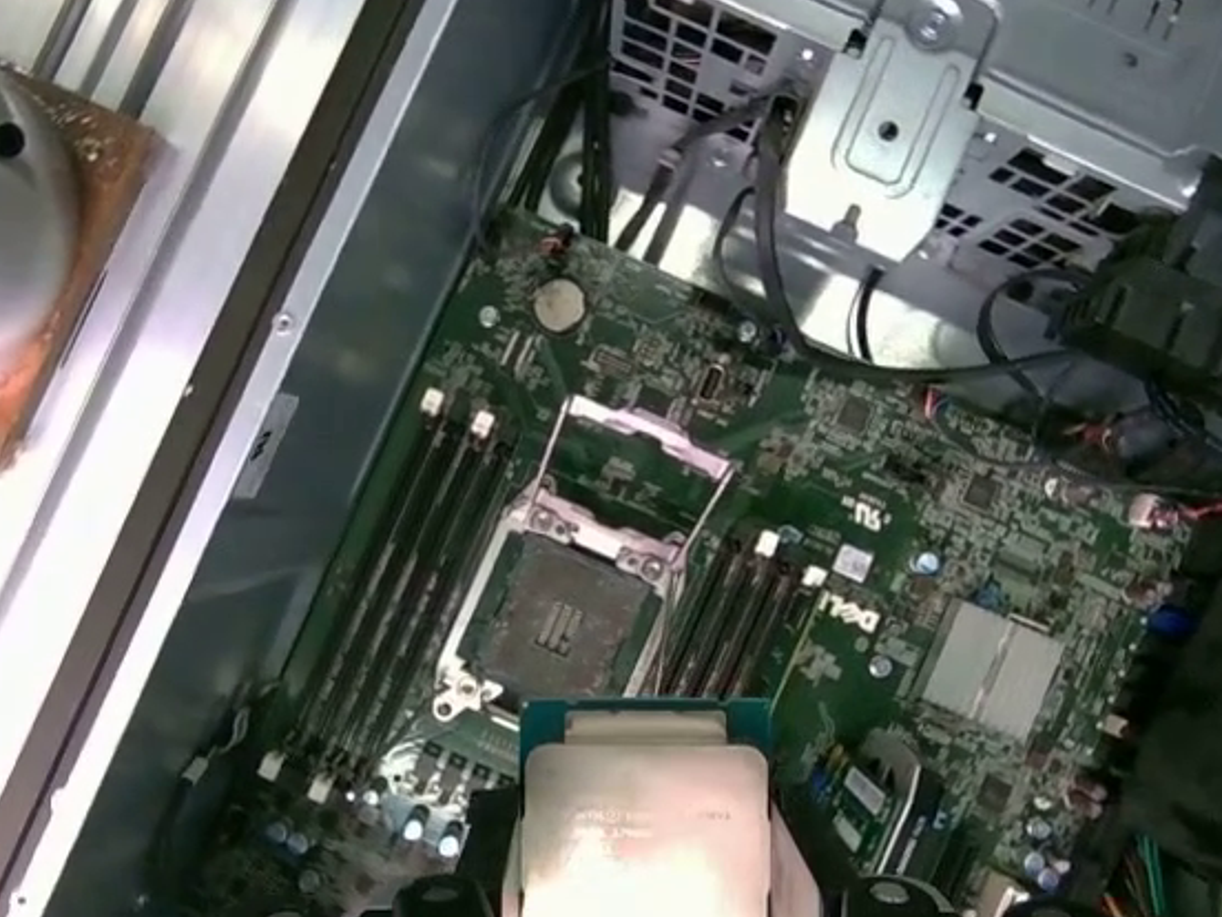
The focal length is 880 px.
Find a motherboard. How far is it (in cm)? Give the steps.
Position in the image: (623, 499)
Endpoints: (339, 550), (1071, 860)
Span in the image = sqrt((1071 - 339)^2 + (860 - 550)^2) = 795 px
True span: about 30.8 cm
Depth = focal length * true span / span in the image = 880 * 30.8 / 795 = 34.1 cm
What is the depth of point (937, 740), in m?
0.340
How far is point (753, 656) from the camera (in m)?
0.337
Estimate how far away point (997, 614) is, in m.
0.341
